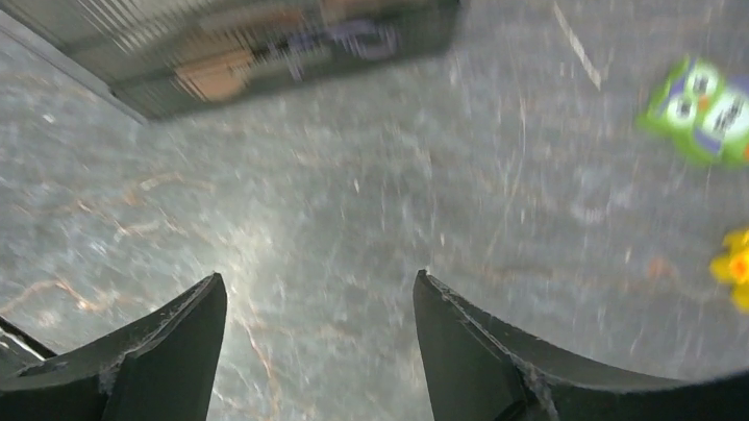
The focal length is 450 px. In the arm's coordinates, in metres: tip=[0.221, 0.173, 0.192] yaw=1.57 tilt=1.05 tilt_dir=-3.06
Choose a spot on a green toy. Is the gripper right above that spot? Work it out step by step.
Green toy: pixel (707, 107)
Spot straight below the gripper: (356, 296)
Offset right in the picture ≈ 0.230 m
Offset up in the picture ≈ 0.119 m
Picture right, in the arm's axes = (cos(yaw), sin(yaw)) = (cos(1.57), sin(1.57)) = (0.001, 1.000)
Picture up, in the arm's axes = (-sin(yaw), cos(yaw)) = (-1.000, 0.001)
Move = offset right × picture right + offset up × picture up = 0.230 × (0.001, 1.000) + 0.119 × (-1.000, 0.001) = (-0.119, 0.230) m
Target = tip + move = (0.221, 0.173) + (-0.119, 0.230) = (0.102, 0.403) m
Length of the move = √((-0.119)² + 0.230²) = 0.259 m
Lined up (within 0.02 m)? 0.259 ≥ 0.02, so no
